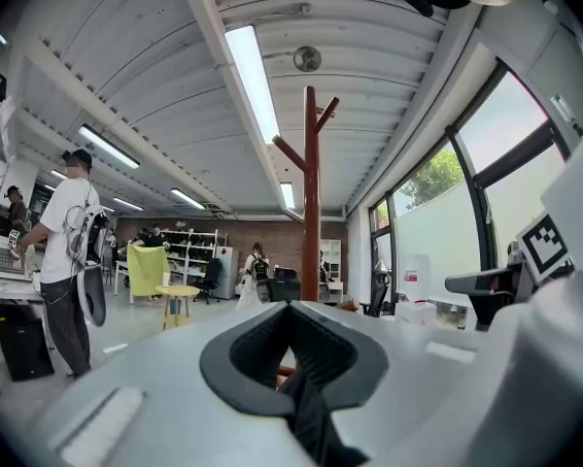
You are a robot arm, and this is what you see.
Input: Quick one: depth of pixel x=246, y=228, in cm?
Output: Close to 501.5 cm.
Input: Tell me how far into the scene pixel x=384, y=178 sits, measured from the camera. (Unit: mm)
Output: Pixel x=384, y=178 sits about 2366 mm away.
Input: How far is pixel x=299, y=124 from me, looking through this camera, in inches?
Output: Roughly 69.2 in from the viewpoint.
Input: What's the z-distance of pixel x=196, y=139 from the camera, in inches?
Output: Roughly 77.3 in.
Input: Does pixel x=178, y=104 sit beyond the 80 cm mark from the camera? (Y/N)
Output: Y
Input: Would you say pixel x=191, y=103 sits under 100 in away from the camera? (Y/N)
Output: Y
